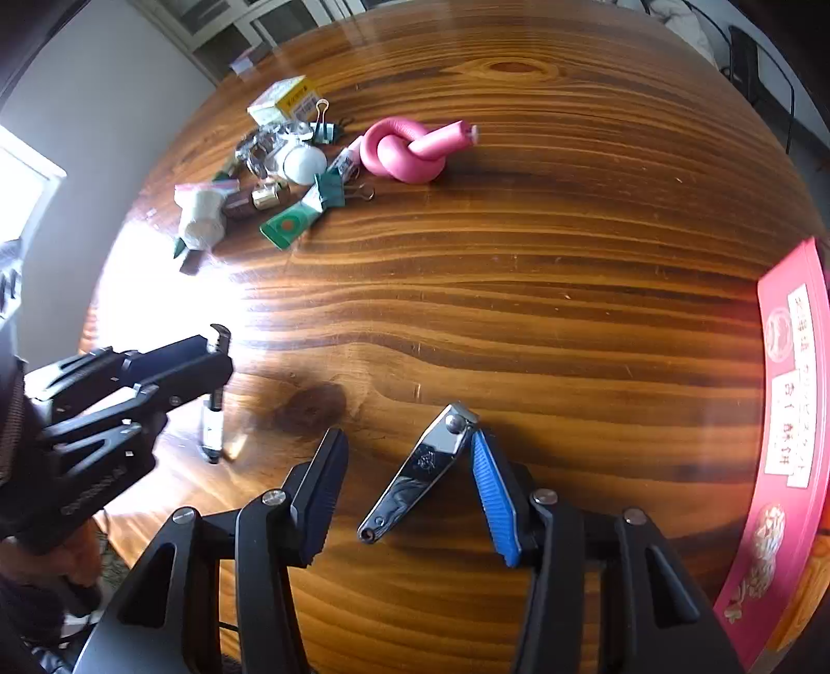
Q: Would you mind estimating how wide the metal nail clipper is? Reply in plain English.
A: In reality, the metal nail clipper is 0.6 inches wide.
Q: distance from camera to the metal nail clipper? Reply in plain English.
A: The image puts the metal nail clipper at a depth of 4.5 inches.
